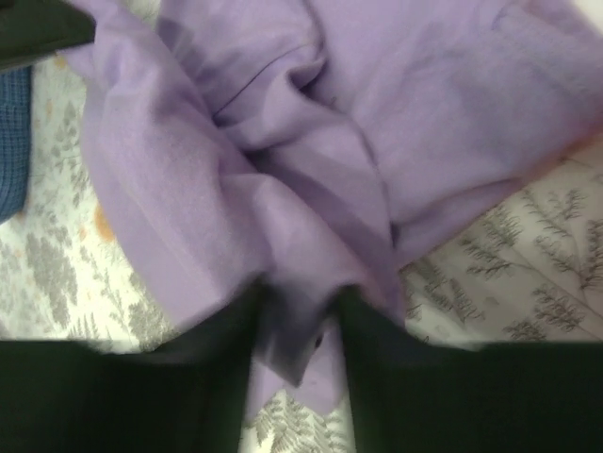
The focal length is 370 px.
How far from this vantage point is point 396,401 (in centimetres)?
5.1

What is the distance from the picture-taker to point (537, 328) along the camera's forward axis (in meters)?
0.148

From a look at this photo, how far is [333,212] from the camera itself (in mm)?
170

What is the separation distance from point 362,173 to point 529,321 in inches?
3.65

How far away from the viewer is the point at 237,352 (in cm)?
7.3

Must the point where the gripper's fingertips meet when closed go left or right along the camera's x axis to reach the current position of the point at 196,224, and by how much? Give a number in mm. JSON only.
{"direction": "left", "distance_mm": 39}

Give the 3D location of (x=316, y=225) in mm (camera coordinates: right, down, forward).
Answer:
(5, -2, 139)

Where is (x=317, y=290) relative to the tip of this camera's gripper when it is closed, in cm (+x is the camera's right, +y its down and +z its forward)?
(0.7, 0.1, -2.1)

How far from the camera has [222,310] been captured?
0.100m

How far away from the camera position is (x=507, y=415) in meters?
0.030

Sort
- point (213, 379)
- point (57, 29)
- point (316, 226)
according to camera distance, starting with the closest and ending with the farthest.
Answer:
point (213, 379), point (316, 226), point (57, 29)

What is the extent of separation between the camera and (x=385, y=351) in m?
0.072

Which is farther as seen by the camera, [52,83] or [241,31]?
[52,83]

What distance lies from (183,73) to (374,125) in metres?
0.095

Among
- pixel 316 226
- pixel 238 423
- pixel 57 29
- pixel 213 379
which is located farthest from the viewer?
pixel 57 29

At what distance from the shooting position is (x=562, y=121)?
0.424 feet

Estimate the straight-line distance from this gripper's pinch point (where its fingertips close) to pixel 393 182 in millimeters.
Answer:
60

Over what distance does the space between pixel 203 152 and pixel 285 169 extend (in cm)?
4.5

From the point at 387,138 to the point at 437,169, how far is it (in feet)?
0.092

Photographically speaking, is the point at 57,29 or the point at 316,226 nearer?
the point at 316,226

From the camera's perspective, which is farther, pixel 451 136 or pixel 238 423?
pixel 451 136

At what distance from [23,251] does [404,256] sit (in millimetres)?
537

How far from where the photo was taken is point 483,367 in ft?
0.107

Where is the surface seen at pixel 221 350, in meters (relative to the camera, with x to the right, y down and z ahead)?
(-0.016, 0.024, 0.073)

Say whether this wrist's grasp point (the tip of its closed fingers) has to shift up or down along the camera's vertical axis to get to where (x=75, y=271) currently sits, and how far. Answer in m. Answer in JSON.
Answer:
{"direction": "down", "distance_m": 0.025}

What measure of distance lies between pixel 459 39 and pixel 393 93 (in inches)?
1.30

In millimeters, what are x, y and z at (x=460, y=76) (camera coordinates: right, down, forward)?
(65, -63, 150)
